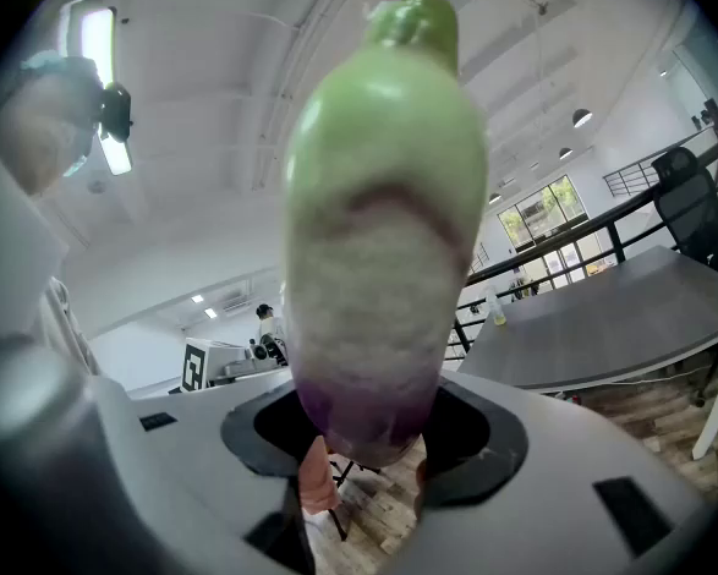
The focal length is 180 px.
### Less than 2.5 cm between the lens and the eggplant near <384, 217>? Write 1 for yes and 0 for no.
0

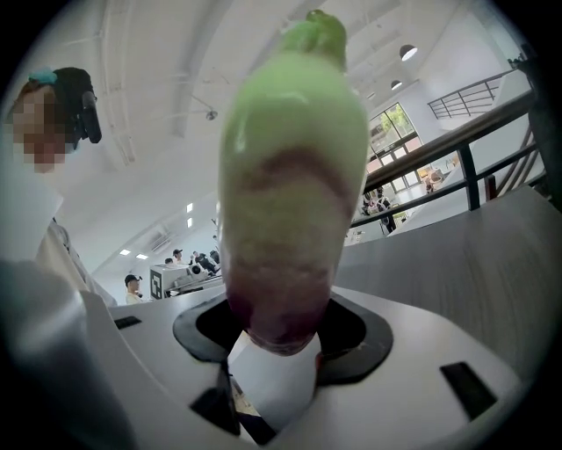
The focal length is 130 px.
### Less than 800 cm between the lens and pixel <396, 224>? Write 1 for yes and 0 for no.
1

